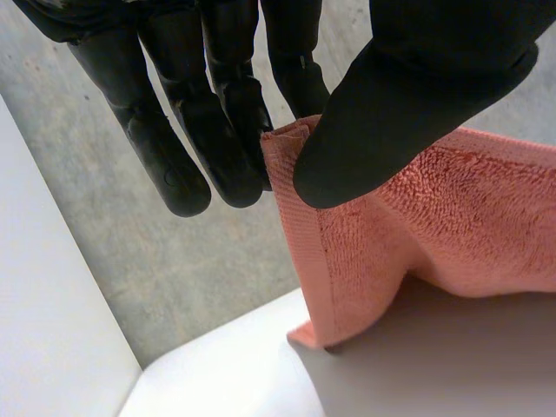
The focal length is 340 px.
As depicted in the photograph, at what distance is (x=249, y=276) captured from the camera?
606 millimetres

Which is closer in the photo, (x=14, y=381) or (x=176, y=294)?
(x=14, y=381)

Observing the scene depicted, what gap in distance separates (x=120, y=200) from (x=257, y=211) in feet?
0.802

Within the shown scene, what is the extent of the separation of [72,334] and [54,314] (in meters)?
0.039

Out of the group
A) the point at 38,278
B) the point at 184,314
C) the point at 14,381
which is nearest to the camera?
the point at 14,381

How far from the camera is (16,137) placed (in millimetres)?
586

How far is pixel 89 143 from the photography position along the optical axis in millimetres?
609

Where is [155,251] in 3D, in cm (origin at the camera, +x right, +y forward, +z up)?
(-21.8, 60.0, -7.1)

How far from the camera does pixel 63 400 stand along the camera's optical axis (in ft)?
1.329

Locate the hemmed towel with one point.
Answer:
(417, 235)

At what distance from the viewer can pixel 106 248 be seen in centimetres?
59.6

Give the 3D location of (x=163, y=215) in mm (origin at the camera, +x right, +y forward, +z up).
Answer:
(-205, 606, -8)

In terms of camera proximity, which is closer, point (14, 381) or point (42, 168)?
point (14, 381)

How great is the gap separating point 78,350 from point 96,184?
0.915 feet

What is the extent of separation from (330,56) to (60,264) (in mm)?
596

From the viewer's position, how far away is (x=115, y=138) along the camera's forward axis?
2.007ft

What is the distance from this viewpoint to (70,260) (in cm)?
56.6

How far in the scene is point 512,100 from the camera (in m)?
0.666
